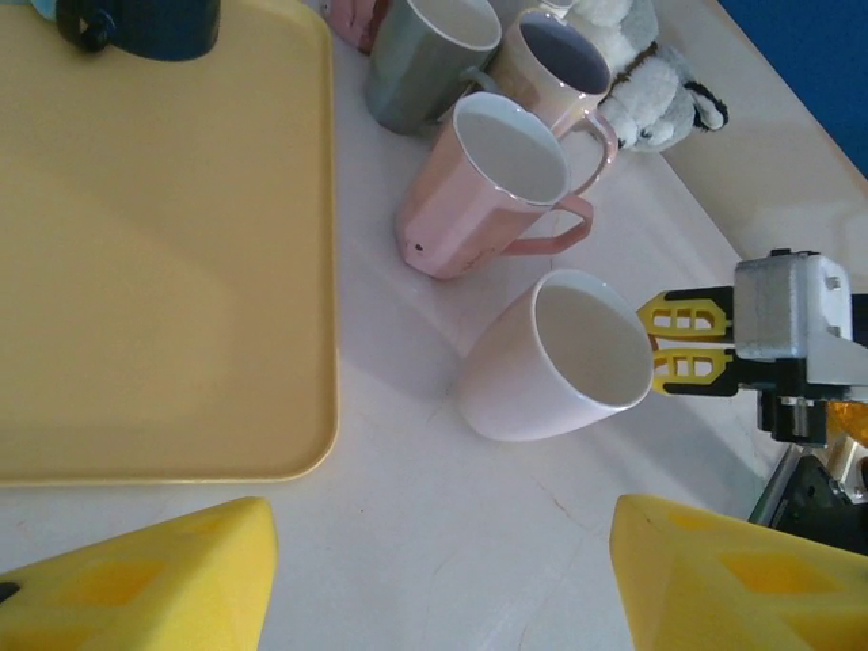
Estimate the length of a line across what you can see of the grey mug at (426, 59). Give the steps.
Physical size: about 7.5 cm
Edges: (379, 35), (470, 81)
Size in the image = sqrt((470 - 379)^2 + (81 - 35)^2) = 102 px
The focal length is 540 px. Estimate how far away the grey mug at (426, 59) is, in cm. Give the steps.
Depth = focal length * physical size / size in the image = 540 * 7.5 / 102 = 39.7 cm
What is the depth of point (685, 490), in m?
0.419
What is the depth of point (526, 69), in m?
0.370
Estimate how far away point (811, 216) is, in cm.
60.9
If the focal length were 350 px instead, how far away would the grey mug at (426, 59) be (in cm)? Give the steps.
Depth = focal length * physical size / size in the image = 350 * 7.5 / 102 = 25.7 cm
